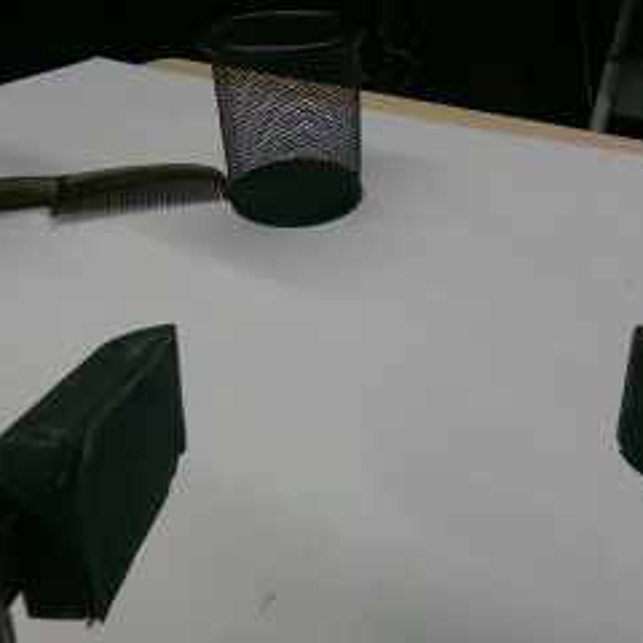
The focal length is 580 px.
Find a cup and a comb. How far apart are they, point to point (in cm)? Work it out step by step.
Cup: at (282, 52), depth ≈ 27.5 cm
Comb: at (143, 186), depth ≈ 36.6 cm
Offset across the image ≈ 10.7 cm
Depth offset = 36.6 - 27.5 = 9.1 cm
Straight-line distance = sqrt(offset across the image^2 + depth offset^2) = sqrt(10.7^2 + 9.1^2) = 14.0 cm
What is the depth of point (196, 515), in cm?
19.2
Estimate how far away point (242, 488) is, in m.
0.201
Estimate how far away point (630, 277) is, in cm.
29.5
